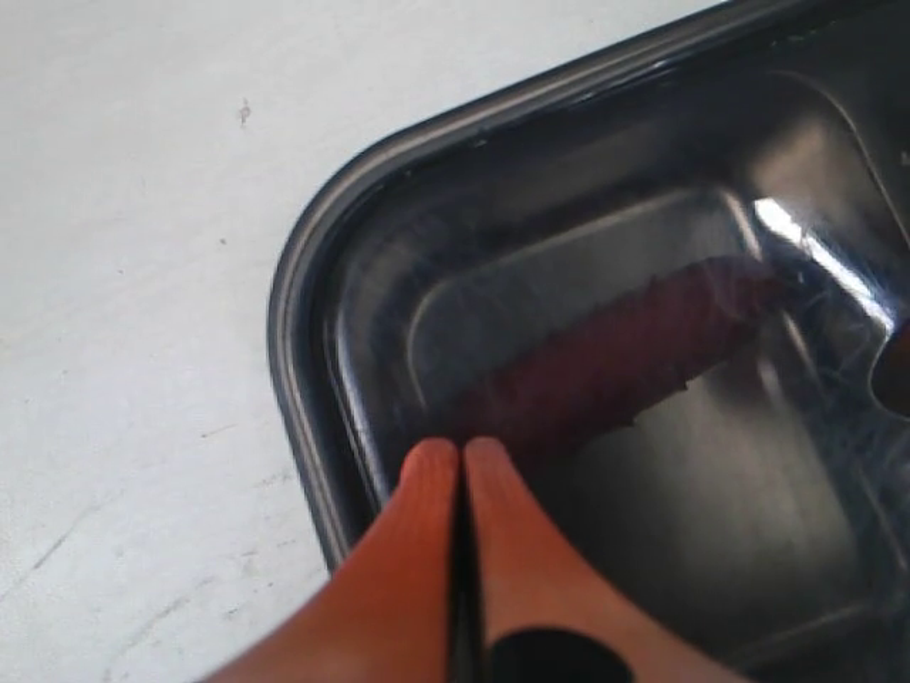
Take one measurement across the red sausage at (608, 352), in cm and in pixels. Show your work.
Real span ≈ 2.6 cm
Endpoints: (584, 315), (644, 408)
Span in pixels = √((644 - 584)² + (408 - 315)²) = 111 px
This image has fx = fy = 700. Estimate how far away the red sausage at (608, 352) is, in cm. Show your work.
Depth = focal length · real span / span in pixels = 700 · 2.6 / 111 = 16.4 cm
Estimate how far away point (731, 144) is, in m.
0.168
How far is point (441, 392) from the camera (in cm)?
16.5
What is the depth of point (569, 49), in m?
0.185
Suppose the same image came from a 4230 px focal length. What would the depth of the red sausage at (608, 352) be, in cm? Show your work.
Depth = focal length · real span / span in pixels = 4230 · 2.6 / 111 = 99.1 cm
